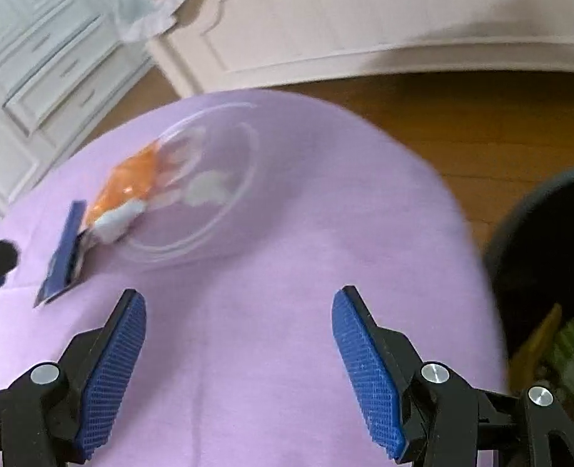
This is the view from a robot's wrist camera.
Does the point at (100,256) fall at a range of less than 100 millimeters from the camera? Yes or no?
no
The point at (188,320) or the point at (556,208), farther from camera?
point at (556,208)
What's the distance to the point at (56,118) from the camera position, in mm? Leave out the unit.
1910
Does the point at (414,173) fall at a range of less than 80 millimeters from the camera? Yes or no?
no
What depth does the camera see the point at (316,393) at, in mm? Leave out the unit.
153
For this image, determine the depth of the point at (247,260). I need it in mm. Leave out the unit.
215
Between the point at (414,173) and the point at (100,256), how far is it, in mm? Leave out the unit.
235
